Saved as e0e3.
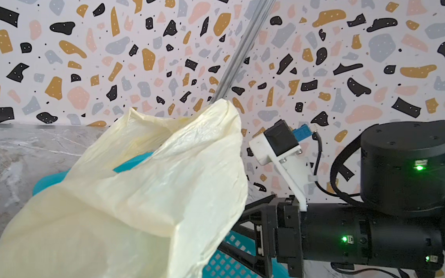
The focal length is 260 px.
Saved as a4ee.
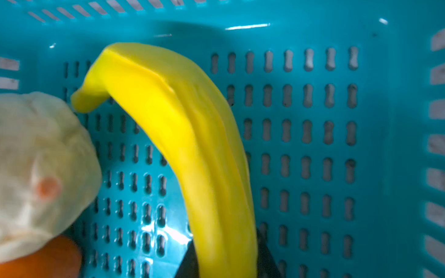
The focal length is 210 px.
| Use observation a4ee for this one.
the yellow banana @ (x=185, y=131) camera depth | 0.059 m |
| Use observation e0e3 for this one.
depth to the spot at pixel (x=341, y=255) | 0.283 m |
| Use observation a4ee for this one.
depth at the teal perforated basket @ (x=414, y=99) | 0.075 m |
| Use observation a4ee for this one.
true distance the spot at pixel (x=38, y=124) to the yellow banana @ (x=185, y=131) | 0.077 m |
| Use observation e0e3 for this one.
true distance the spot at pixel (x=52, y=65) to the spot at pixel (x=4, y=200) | 0.301 m |
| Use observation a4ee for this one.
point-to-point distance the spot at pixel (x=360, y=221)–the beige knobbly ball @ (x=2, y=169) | 0.143 m |
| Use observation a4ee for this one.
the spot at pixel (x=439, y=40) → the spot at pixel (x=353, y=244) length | 0.080 m |
